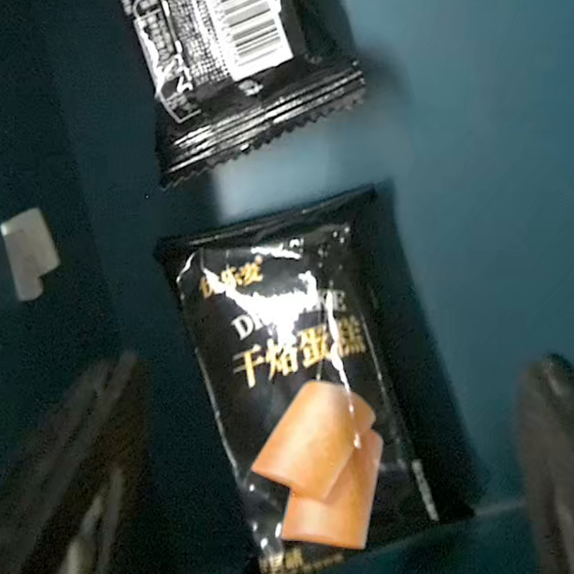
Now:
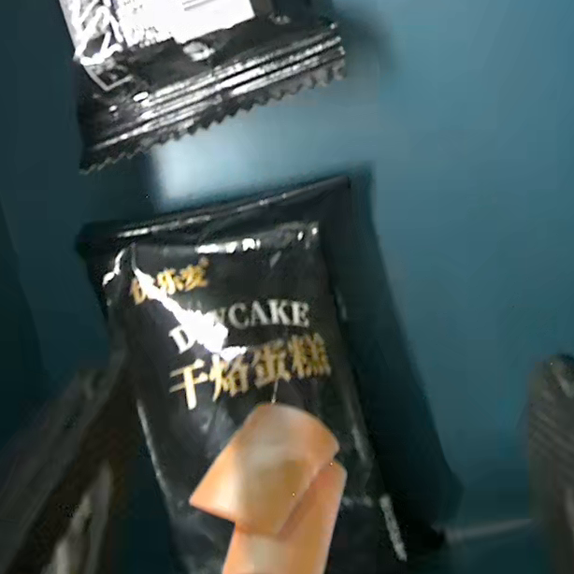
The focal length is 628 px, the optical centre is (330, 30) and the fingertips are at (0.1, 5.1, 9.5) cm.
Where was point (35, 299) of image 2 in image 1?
[116, 298]
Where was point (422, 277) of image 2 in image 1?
[439, 270]
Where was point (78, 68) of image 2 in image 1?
[158, 105]
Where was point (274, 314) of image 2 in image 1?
[317, 302]
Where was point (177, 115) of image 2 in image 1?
[234, 140]
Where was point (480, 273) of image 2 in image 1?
[490, 266]
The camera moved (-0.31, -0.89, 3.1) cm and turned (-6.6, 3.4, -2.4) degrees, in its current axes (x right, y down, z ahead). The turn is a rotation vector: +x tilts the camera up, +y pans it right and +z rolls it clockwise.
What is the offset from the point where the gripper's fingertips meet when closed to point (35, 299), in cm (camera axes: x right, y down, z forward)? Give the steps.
In image 1: (116, 298)
Lens distortion: small
Corrected for the turn = (116, 298) rotated by (6.6, -3.4, 2.4) degrees = (74, 211)
Shift in y = 211 - 299 = -88 px
Pixels from centre = 211 - 30 = 181 px
Depth = (focal length * move down - pixels from centre * move ahead) / shift = (628 * (-0.89) - 181 * 3.1) / (-88) = (-558.92 - 561.1) / (-88) = -1120.02 / (-88) = 12.7 cm
Right of the camera ≈ -6.0 cm
Down from the camera ≈ 5.1 cm
From the fingertips = (right, down, depth) - fingertips = (-6.0, 5.1, 12.7) - (0.1, 5.1, 9.5) = (-6.1, 0.0, 3.2) cm
Would the fingertips close on that exact spot? no
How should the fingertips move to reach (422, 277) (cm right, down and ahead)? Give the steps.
In image 1: (439, 270)
Lens distortion: small
Corrected for the turn = (439, 270) rotated by (6.6, -3.4, 2.4) degrees = (390, 192)
Shift in y = 192 - 277 = -85 px
Pixels from centre = 192 - 30 = 162 px
Depth = (focal length * move down - pixels from centre * move ahead) / shift = (628 * (-0.89) - 162 * 3.1) / (-85) = (-558.92 - 502.2) / (-85) = -1061.12 / (-85) = 12.5 cm
Right of the camera ≈ 1.8 cm
Down from the camera ≈ 4.6 cm
From the fingertips = (right, down, depth) - fingertips = (1.8, 4.6, 12.5) - (0.1, 5.1, 9.5) = (1.7, -0.5, 3.0) cm
Would the fingertips close on that exact spot? no
